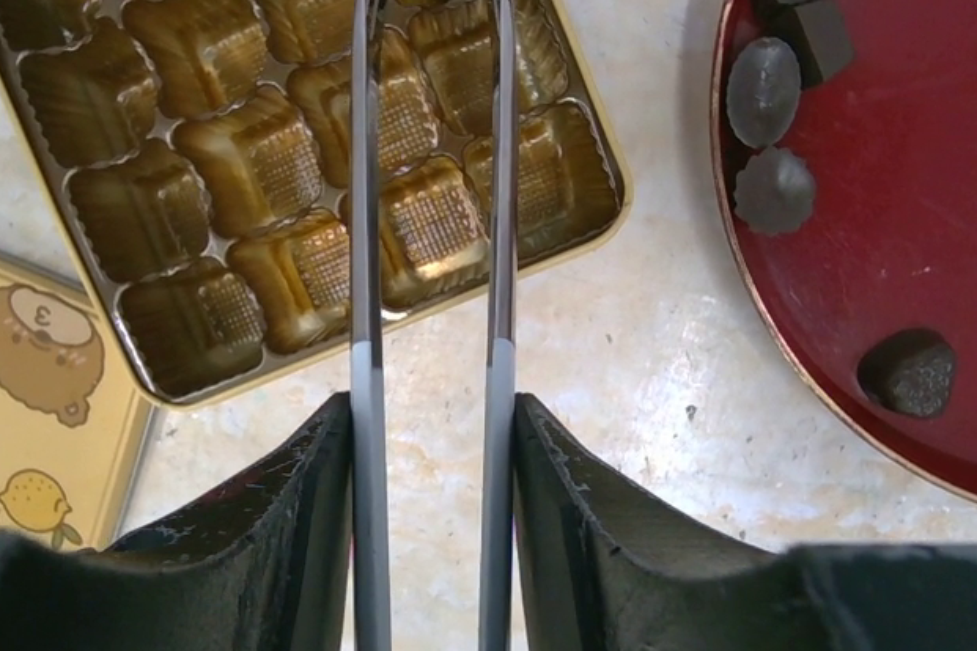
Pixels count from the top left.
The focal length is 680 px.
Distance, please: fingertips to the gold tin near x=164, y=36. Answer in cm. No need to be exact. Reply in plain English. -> From the fingertips, the distance to the gold tin near x=164, y=36 comes to 18 cm.
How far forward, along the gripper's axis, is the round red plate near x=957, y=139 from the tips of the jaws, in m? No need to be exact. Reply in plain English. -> Ignoring sideways offset, the round red plate near x=957, y=139 is ahead of the fingertips along the gripper's axis by 0.13 m.
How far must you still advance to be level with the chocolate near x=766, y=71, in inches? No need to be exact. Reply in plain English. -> The approach depth from the fingertips to the chocolate near x=766, y=71 is about 5 in.
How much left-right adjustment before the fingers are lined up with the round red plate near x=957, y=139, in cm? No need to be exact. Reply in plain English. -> Relative to the jaws, the side-to-side position of the round red plate near x=957, y=139 is 19 cm right.
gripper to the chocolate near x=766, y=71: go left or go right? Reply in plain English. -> To reach the chocolate near x=766, y=71, the hand has to go right.
